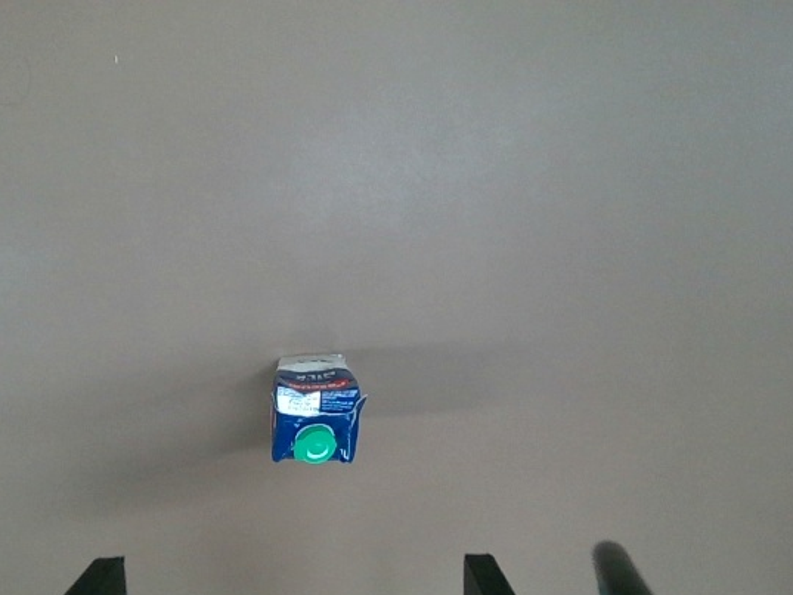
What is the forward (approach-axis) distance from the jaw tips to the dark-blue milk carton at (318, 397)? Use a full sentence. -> Ignoring sideways offset, the dark-blue milk carton at (318, 397) is ahead of the fingertips along the approach axis by 0.293 m.
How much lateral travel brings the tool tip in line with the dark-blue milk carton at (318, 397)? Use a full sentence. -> The lateral move that lines the hand up with the dark-blue milk carton at (318, 397) is 0.002 m to the right.
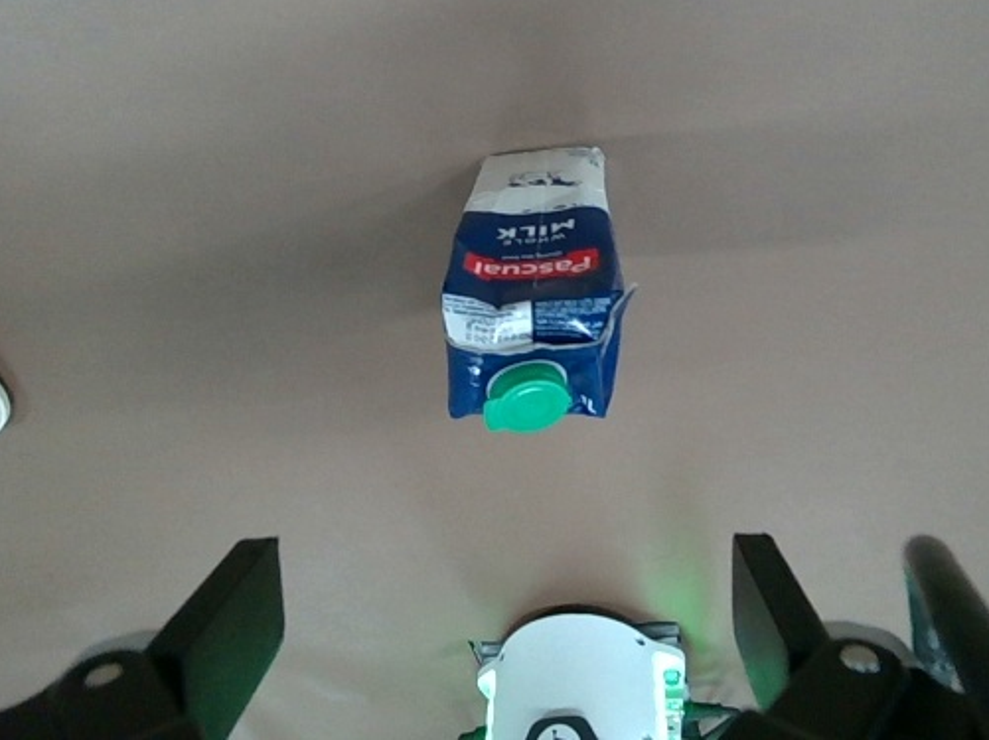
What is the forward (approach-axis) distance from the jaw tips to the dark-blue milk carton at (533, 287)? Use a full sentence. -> Ignoring sideways offset, the dark-blue milk carton at (533, 287) is ahead of the fingertips along the approach axis by 0.145 m.
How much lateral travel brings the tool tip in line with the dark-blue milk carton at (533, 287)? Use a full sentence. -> The lateral move that lines the hand up with the dark-blue milk carton at (533, 287) is 0.003 m to the right.
